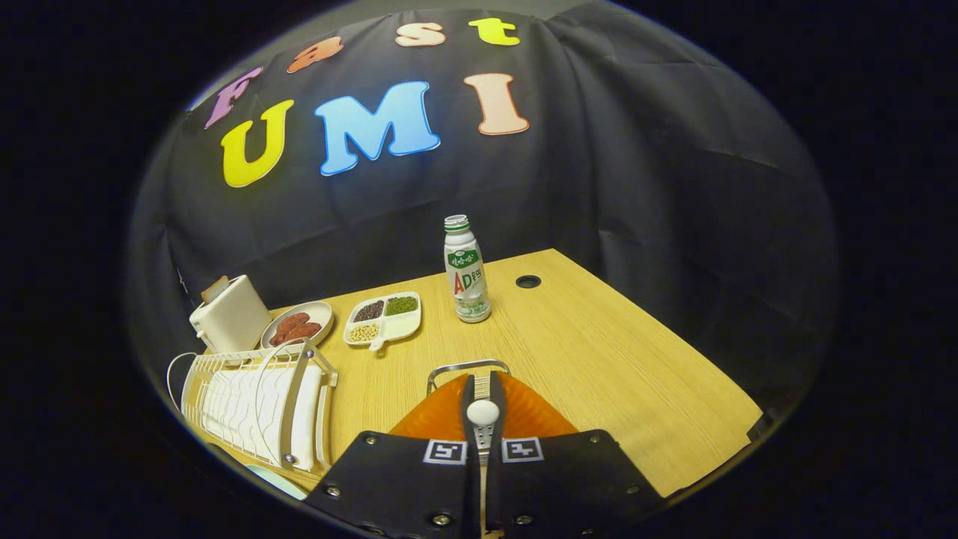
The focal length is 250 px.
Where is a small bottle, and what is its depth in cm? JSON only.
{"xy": [460, 249], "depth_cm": 33.3}
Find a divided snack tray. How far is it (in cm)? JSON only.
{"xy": [397, 326], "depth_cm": 39.5}
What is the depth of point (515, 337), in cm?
34.7
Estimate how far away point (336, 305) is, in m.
0.519
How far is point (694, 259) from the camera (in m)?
0.496
